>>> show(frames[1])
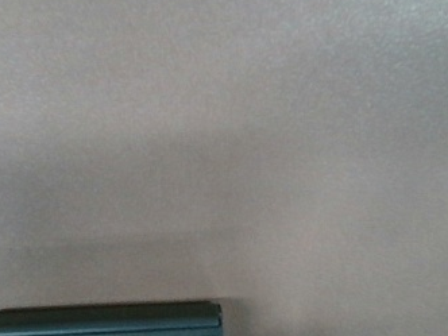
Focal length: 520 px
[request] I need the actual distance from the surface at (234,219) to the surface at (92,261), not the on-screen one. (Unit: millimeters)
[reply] 42mm
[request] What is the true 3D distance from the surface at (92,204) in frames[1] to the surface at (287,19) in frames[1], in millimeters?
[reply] 72mm
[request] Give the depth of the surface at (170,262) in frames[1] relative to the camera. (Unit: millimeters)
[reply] 147mm
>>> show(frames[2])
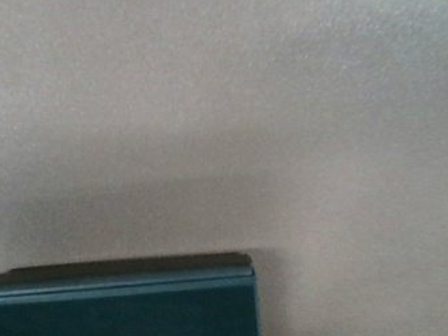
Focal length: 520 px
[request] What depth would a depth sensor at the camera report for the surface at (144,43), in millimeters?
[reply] 130mm
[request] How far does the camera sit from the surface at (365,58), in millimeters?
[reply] 133mm
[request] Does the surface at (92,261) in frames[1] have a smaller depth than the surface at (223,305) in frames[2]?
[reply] No
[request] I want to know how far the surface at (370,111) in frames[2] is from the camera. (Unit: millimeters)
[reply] 134mm
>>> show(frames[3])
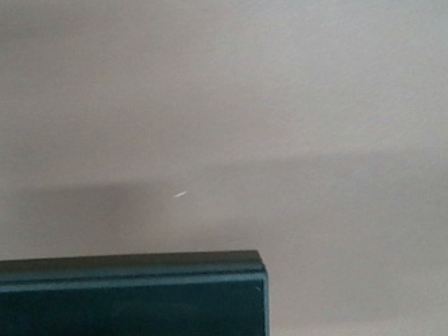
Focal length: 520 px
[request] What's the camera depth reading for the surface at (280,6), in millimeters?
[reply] 195mm
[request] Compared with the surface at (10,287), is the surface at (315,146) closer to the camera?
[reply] No
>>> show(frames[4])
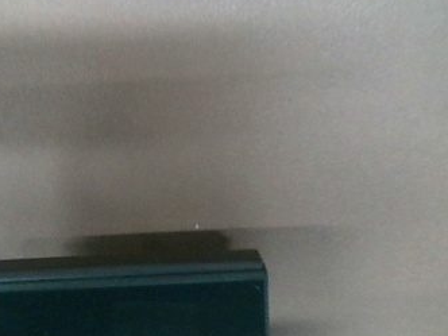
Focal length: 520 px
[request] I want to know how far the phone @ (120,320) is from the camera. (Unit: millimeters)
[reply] 128mm
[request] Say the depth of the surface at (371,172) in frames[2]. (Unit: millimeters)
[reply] 137mm
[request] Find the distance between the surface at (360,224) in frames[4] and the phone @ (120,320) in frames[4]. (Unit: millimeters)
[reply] 75mm
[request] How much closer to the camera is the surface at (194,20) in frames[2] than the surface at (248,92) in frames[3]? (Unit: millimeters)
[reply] 76mm
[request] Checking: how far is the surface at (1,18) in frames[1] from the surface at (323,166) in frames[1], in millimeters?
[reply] 95mm
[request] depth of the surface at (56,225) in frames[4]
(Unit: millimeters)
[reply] 151mm
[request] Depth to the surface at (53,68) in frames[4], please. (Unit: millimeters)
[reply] 138mm
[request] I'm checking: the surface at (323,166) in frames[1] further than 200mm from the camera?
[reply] No
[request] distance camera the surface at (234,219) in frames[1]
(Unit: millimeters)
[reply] 145mm
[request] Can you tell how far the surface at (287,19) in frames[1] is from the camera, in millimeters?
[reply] 138mm
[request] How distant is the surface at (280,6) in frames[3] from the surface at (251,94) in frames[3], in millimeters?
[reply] 34mm
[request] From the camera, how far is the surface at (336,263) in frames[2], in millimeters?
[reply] 140mm
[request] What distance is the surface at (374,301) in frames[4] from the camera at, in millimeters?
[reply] 164mm
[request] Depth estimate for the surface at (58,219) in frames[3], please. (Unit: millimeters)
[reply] 217mm
